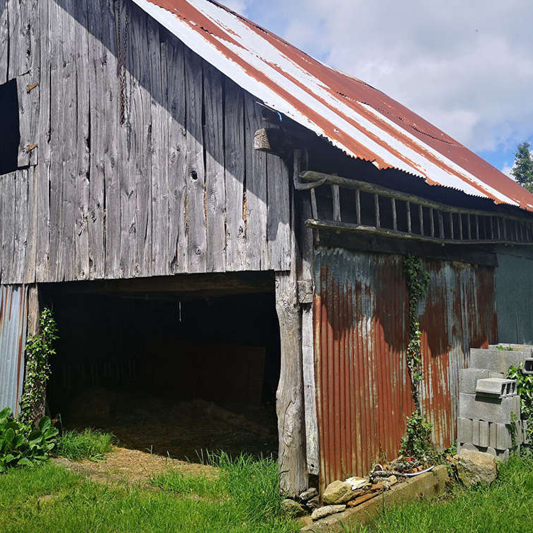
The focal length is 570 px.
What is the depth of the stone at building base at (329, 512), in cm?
502.5
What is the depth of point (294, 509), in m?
5.348
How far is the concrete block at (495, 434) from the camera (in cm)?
687.5
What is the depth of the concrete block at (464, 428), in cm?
714.5
